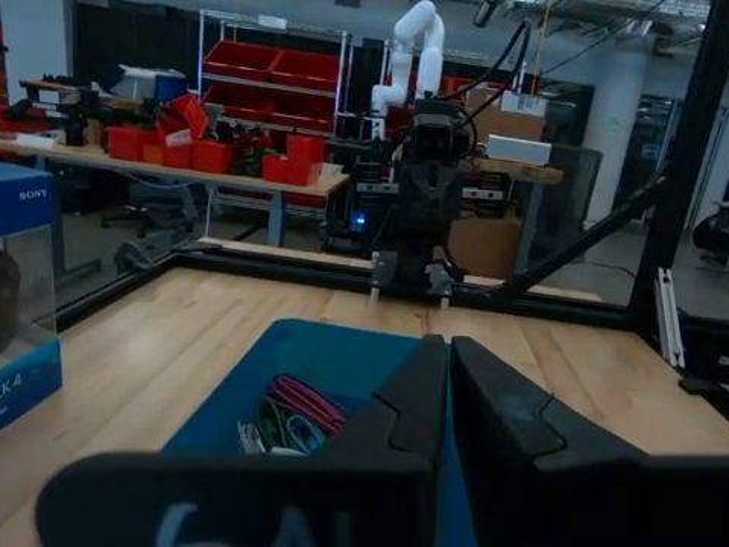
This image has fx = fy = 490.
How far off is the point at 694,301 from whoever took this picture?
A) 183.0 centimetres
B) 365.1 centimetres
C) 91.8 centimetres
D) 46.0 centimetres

B

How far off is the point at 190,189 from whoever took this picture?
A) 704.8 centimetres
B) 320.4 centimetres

B

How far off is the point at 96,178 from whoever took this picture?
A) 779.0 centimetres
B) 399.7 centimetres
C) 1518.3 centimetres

B

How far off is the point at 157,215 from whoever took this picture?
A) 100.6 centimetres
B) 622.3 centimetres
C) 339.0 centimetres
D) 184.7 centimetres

C

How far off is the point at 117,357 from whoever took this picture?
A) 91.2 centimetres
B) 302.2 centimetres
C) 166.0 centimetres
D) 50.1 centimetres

D

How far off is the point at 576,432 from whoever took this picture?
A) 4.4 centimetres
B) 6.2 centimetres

B

